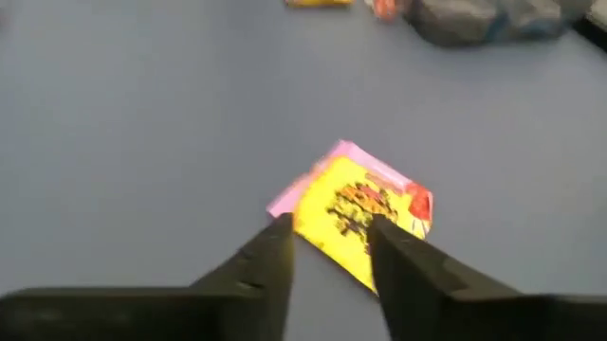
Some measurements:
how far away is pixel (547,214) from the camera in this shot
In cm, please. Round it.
about 20 cm
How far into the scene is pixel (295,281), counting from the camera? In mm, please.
about 159 mm
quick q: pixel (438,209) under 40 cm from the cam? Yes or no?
yes
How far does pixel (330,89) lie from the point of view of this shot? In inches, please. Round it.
about 10 in
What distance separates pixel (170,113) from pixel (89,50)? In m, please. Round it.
about 0.11 m
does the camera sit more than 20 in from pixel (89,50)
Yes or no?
no
